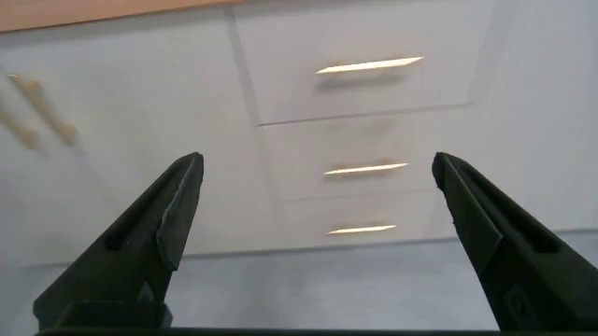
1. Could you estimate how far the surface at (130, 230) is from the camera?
84 mm
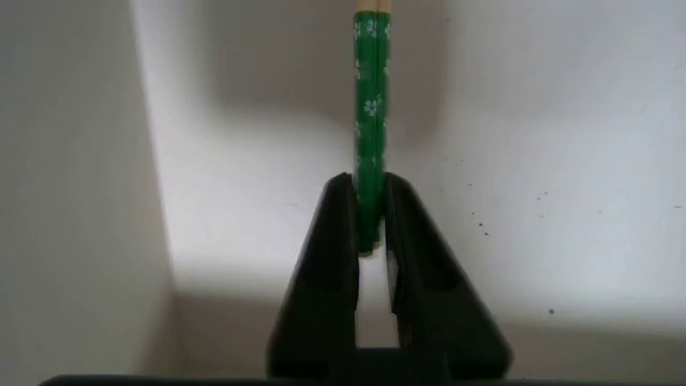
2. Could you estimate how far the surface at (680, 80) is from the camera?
140 mm
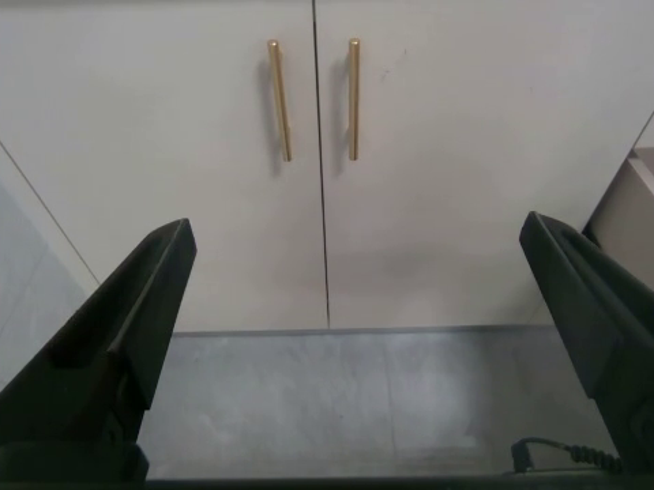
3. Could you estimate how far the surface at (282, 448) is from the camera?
828 mm
